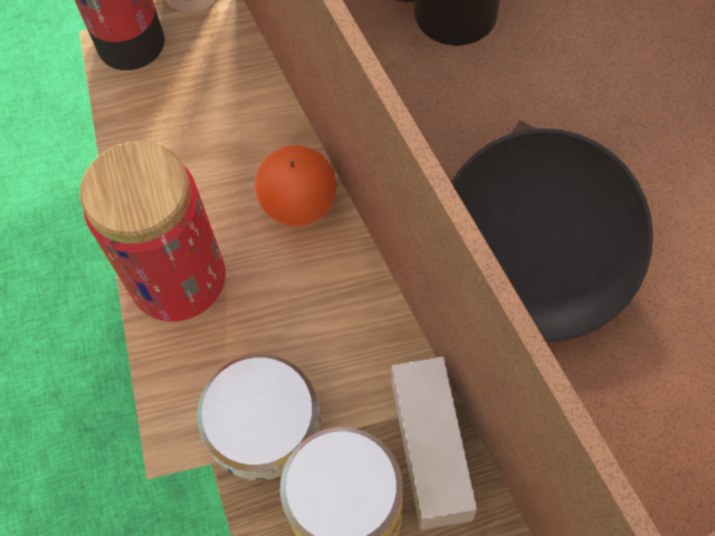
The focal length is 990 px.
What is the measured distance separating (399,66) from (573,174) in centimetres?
18.9

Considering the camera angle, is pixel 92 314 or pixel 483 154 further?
pixel 92 314

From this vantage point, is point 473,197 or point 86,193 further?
point 473,197

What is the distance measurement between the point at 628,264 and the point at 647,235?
0.027 m

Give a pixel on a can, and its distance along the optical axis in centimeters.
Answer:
[257,414], 68.6 centimeters

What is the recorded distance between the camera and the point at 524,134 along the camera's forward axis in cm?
72.6

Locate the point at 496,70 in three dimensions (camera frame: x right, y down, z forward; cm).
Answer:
(11.8, -16.8, 83.9)

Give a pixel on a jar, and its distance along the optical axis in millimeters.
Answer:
(153, 229), 622 millimeters

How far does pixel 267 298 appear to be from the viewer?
0.760m

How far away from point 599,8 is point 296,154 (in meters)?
0.316

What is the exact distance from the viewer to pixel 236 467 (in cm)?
67.4

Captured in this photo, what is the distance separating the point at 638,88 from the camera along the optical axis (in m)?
0.827

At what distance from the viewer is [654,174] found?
2.601 feet

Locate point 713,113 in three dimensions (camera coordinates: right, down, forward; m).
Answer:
(0.294, -0.128, 0.815)

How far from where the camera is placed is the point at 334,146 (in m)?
0.766

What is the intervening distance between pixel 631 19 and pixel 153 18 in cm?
41.0

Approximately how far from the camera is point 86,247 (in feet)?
5.445

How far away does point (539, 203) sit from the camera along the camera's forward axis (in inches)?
29.76

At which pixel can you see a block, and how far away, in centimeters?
[432, 443], 66.7 centimeters

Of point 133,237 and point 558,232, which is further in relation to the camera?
point 558,232
